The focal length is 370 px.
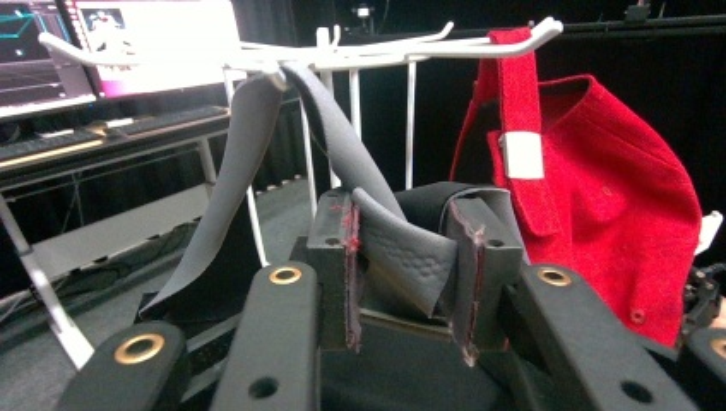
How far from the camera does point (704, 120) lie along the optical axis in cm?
99.3

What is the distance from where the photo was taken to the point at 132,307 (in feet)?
5.261

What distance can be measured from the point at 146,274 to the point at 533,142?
2062 mm

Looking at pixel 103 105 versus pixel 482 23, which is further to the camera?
pixel 103 105

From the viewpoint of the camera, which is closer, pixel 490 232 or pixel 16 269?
pixel 490 232

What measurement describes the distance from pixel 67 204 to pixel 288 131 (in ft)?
4.619

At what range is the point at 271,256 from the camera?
1.919 m

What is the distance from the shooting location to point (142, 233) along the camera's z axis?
1640 mm

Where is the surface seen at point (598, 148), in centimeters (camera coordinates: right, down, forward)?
(13.4, -3.3, 21.1)

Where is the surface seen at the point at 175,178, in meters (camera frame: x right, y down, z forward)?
(-1.050, -0.153, 2.071)

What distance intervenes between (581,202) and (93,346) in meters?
1.740

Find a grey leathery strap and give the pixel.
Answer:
[343, 172]

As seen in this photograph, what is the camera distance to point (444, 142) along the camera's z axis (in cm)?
154.6

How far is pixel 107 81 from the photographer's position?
1382 millimetres

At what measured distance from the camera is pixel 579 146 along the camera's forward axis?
214 mm

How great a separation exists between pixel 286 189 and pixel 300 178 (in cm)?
17.4

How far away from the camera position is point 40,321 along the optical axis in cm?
155.9

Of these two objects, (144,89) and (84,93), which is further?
(144,89)
